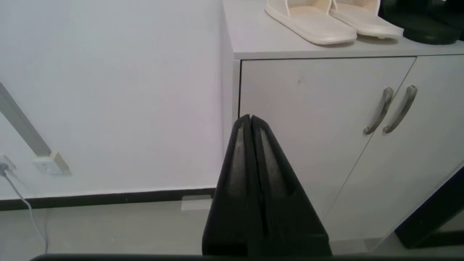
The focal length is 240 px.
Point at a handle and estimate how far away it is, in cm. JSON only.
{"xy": [411, 90], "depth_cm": 38.2}
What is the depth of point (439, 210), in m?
0.782
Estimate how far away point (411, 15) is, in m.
0.401
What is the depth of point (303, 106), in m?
0.385
